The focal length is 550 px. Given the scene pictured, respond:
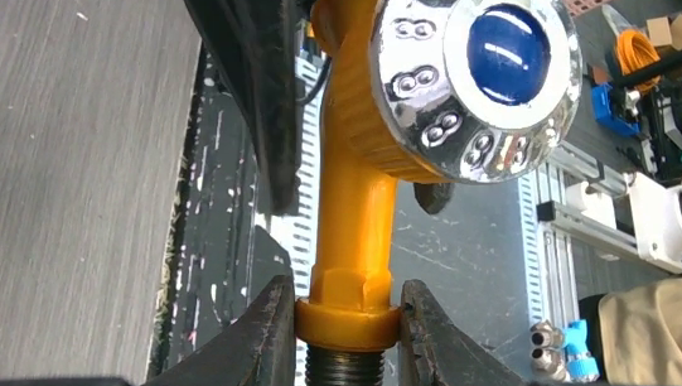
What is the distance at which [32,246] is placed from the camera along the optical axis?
36.3 cm

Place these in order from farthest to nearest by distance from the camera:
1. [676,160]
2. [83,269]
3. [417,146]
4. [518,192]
1. [676,160]
2. [518,192]
3. [83,269]
4. [417,146]

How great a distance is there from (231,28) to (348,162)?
0.053m

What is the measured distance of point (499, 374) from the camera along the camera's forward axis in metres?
0.080

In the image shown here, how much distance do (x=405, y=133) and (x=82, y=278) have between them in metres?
0.355

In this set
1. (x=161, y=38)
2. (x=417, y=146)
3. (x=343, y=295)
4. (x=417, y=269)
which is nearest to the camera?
(x=417, y=146)

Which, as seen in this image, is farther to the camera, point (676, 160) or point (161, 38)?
point (676, 160)

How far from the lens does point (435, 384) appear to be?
3.00 inches

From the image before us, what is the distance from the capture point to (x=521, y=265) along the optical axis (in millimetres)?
706

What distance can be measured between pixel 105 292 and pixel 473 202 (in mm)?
449

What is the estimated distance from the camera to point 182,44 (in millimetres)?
485

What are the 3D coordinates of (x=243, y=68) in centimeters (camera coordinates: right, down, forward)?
(-2.5, -3.2, 14.6)

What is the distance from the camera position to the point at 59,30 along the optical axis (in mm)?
421

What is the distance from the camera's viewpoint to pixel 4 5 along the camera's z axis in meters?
0.400

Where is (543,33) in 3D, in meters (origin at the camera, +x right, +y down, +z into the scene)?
(0.032, -0.025, 0.087)

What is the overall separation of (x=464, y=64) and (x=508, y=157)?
1.7cm

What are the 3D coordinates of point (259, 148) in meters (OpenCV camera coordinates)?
(-0.020, -0.011, 0.135)

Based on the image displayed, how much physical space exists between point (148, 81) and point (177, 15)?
0.248ft

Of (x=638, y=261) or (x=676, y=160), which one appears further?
(x=676, y=160)

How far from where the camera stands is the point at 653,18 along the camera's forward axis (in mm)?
3813

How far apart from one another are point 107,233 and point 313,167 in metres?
0.204

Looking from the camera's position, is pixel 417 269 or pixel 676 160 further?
pixel 676 160

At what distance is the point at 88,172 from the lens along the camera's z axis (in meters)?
0.402
